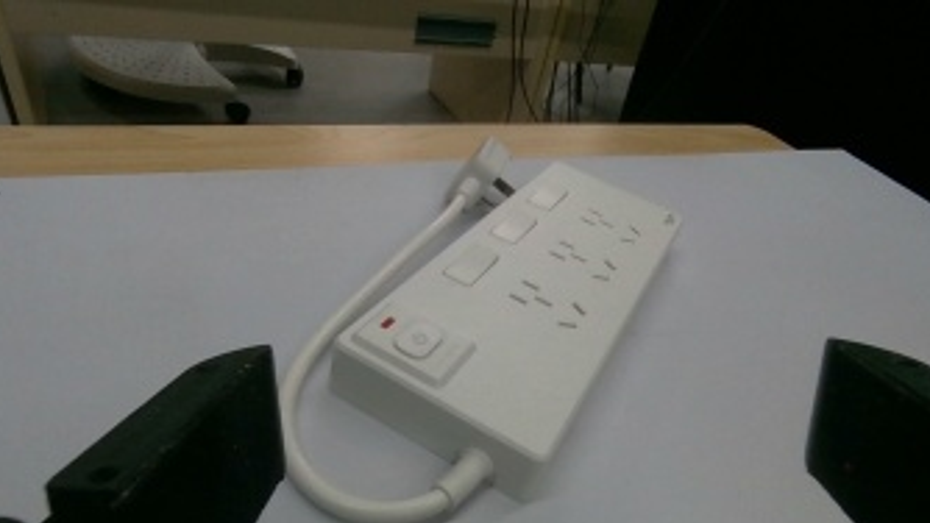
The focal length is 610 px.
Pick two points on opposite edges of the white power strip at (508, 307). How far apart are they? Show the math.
True span ≈ 8.3 cm
Edges: (430, 264), (603, 360)
Span in the image = √((603 − 430)² + (360 − 264)²) = 198 px
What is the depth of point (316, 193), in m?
0.327
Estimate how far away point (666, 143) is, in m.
0.552
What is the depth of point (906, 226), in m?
0.486
